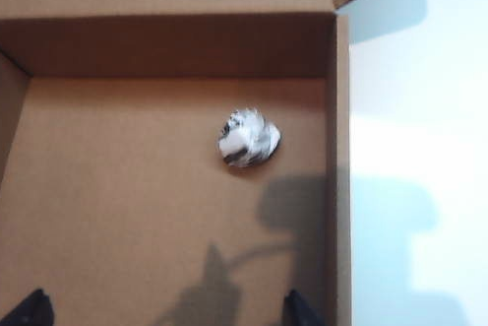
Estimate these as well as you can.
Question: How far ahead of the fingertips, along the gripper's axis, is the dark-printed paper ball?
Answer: 13.5 cm.

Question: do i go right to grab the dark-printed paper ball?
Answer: Yes.

